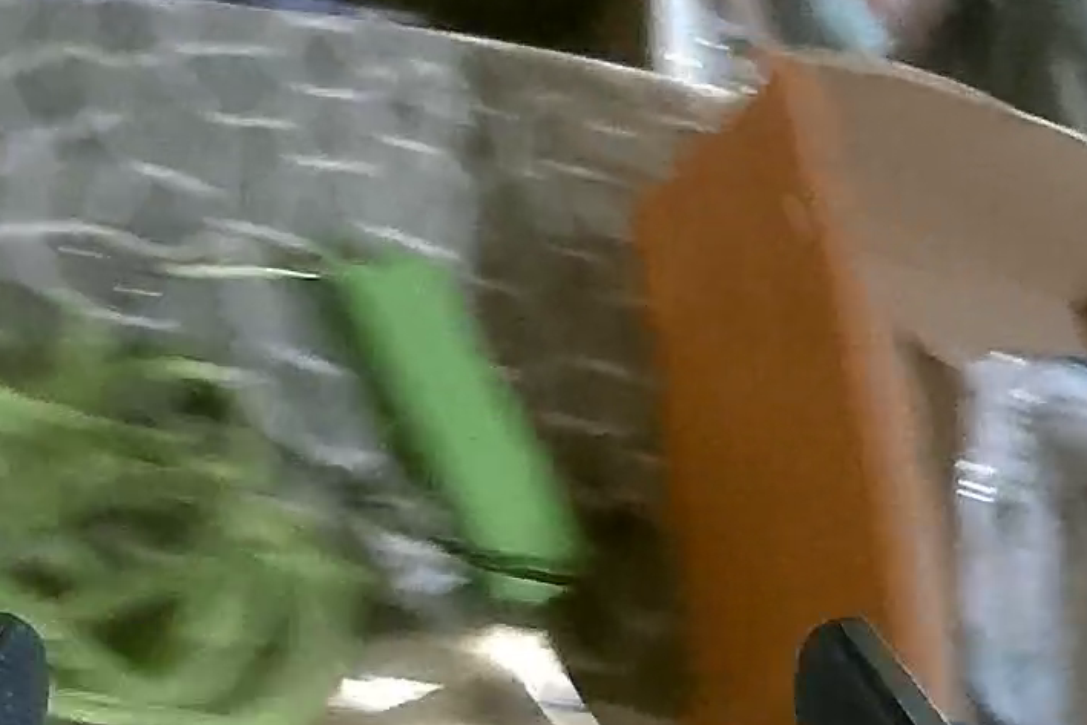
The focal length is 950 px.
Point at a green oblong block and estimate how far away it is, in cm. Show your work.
Pixel: (451, 417)
Opposite edges: (402, 451), (514, 394)
Apparent size = sqrt((514 - 402)**2 + (451 - 394)**2) = 126 px
Actual size ~ 3.3 cm
Distance = focal length * actual size / apparent size = 950 * 3.3 / 126 = 24.9 cm
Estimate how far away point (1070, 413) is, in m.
0.330
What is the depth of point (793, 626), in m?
0.205
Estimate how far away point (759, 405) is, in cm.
22.9
